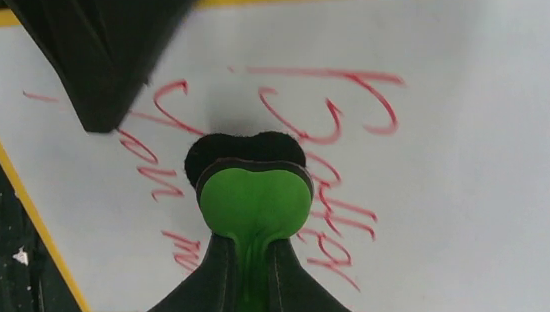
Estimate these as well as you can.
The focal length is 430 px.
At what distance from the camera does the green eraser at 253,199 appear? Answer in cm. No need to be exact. 12 centimetres
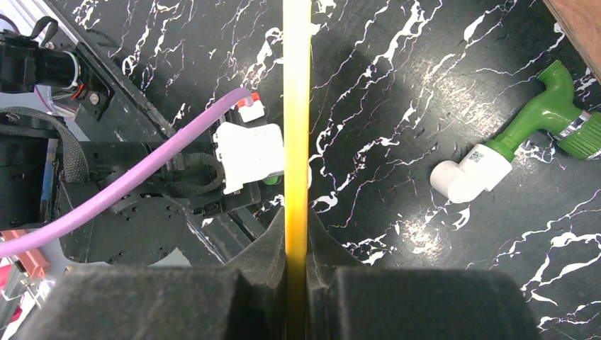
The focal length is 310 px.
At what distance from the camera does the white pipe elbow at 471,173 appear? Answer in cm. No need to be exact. 28 centimetres
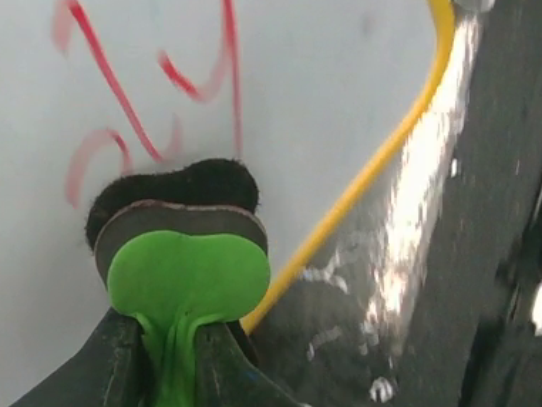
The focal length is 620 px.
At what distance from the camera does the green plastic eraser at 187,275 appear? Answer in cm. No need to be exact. 12 centimetres
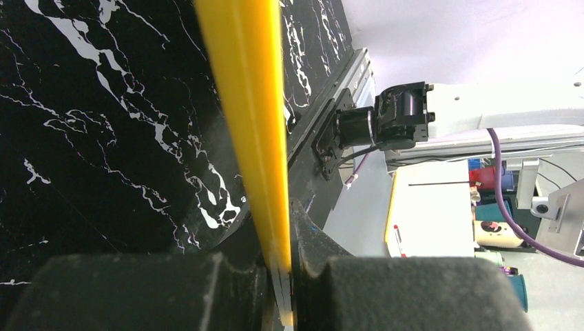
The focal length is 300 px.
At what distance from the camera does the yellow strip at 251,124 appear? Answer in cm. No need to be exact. 5 centimetres
